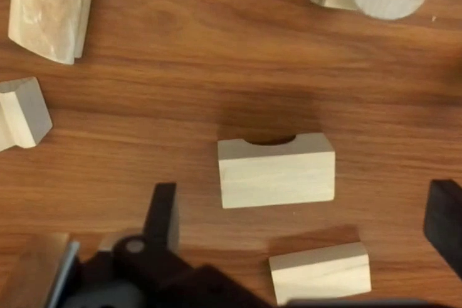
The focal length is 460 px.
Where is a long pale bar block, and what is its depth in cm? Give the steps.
Pixel: (321, 273)
Edges: (272, 282), (369, 266)
Apparent size = sqrt((369 - 272)^2 + (282 - 266)^2) = 98 px
Physical size: about 6.2 cm
Distance = focal length * physical size / apparent size = 460 * 6.2 / 98 = 29.1 cm
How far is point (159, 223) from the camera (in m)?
0.127
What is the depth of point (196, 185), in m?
0.282
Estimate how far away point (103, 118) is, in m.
0.265
